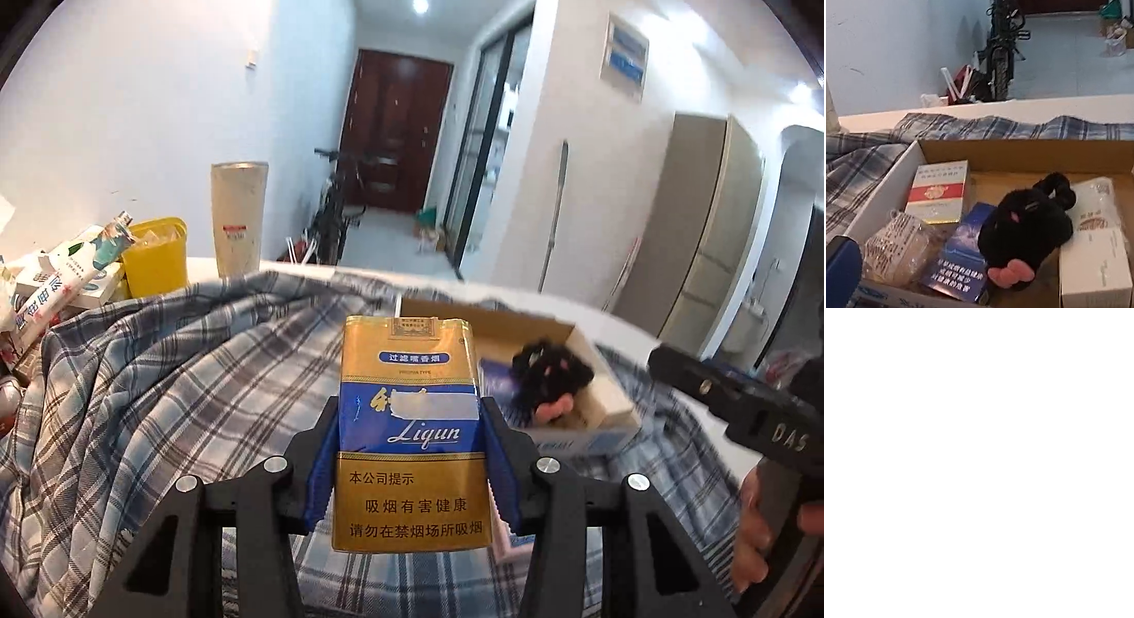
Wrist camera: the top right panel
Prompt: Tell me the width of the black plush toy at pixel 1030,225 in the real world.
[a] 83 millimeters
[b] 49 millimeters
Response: b

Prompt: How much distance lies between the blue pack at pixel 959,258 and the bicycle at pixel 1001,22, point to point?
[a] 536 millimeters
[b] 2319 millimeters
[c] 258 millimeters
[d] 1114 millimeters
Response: b

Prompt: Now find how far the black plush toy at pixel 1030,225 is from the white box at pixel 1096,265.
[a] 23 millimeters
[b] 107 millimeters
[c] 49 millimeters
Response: c

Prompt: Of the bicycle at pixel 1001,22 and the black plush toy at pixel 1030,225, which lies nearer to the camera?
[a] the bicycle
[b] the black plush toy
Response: b

